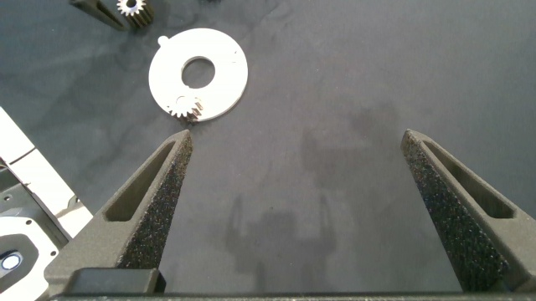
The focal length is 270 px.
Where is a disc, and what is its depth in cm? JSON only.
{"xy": [198, 75], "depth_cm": 38.2}
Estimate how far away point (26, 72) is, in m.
0.399
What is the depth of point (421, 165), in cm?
10.8
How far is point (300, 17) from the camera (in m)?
0.395
